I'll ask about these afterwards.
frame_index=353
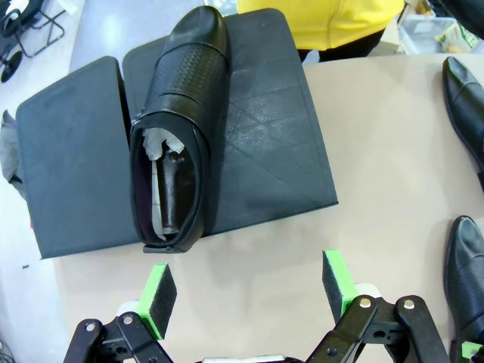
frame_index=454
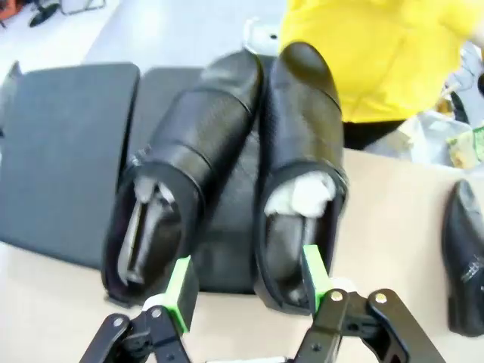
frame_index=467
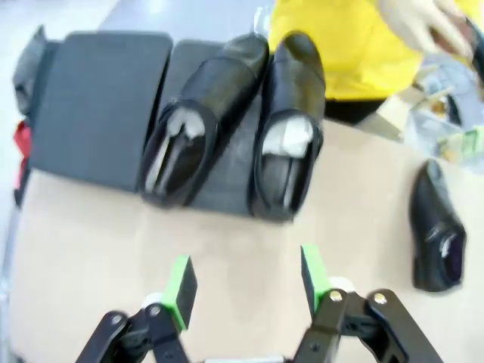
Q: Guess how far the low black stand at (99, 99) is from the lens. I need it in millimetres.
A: 361 mm
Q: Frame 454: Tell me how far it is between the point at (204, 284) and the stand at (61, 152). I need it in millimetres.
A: 231 mm
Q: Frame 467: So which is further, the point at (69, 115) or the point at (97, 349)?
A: The point at (69, 115)
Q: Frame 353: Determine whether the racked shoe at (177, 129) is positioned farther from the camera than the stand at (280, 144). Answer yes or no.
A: No
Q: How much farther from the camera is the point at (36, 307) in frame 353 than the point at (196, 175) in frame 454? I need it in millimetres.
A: 1172 mm
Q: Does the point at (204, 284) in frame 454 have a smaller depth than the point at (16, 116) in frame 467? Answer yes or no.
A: Yes
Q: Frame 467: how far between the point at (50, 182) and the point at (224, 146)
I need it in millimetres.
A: 339 mm
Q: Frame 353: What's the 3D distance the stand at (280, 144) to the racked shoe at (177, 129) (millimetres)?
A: 131 mm
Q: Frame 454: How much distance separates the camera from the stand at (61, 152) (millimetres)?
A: 282 mm
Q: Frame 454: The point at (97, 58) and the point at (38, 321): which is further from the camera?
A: The point at (97, 58)
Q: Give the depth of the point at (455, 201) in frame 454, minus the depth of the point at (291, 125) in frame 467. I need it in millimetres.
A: 66 mm
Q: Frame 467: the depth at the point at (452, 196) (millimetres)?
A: 485 mm
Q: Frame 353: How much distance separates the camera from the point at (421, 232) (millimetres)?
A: 334 mm
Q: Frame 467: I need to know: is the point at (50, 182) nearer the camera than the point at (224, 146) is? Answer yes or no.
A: No
